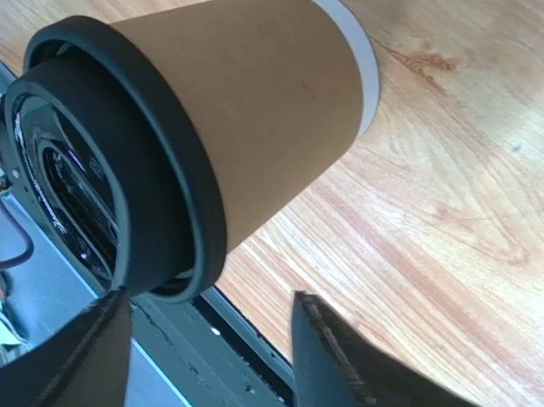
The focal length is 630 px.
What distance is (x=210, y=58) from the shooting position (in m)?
0.17

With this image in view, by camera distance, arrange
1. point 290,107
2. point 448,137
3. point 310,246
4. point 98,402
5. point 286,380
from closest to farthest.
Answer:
1. point 98,402
2. point 290,107
3. point 448,137
4. point 310,246
5. point 286,380

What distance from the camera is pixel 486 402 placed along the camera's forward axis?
25.3 centimetres

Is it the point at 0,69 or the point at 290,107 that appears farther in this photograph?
the point at 0,69

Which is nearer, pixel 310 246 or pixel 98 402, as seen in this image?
pixel 98 402

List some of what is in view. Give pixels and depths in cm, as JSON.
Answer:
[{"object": "cup", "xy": [254, 101], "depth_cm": 17.0}]

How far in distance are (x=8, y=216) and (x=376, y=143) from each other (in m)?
0.46

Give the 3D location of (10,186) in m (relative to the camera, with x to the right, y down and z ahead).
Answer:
(-0.237, -0.016, 0.551)

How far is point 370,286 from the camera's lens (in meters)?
0.27

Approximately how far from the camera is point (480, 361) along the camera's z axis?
245 millimetres

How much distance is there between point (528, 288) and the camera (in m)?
0.21

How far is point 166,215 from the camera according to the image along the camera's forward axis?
0.15 m

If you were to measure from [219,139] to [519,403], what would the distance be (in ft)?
0.53

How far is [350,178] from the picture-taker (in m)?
0.25

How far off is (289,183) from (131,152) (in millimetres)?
52

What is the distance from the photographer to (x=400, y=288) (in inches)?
10.21

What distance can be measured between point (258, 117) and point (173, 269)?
0.152ft

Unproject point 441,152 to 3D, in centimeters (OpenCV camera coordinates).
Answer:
(5.5, -1.7, 21.3)
